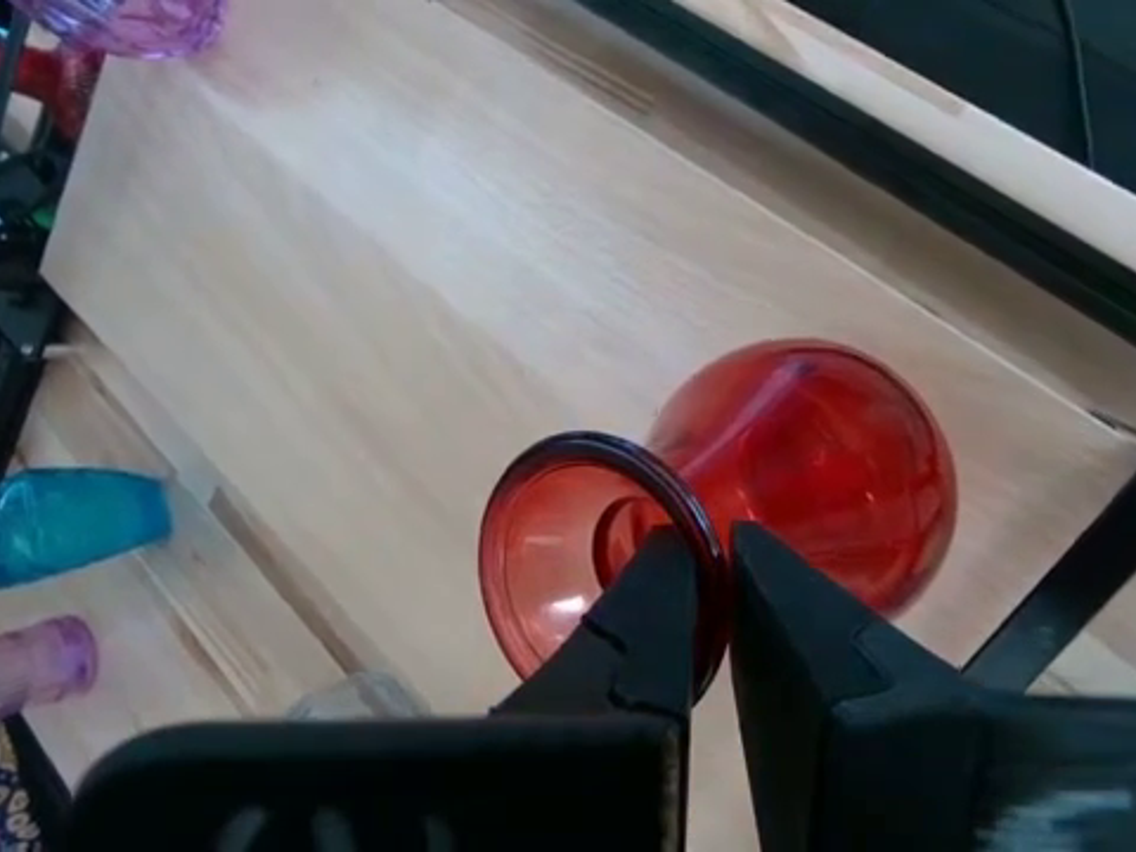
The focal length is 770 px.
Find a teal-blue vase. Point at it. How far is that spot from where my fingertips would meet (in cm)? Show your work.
Where the fingertips would meet: pixel (710, 557), depth ≈ 10.9 cm
Teal-blue vase: pixel (60, 519), depth ≈ 48.6 cm
Ahead = object depth − fingertip depth = 48.6 − 10.9 = 37.7 cm
Right of the fingertips ≈ -37.8 cm
Down from the fingertips ≈ 4.1 cm
Straight-line distance = √(ahead² + right² + down²) = √(37.7² + (-37.8)² + 4.1²) = 53.5 cm
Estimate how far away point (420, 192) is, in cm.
25.3
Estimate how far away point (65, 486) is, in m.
0.492
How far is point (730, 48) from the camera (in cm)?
34.5
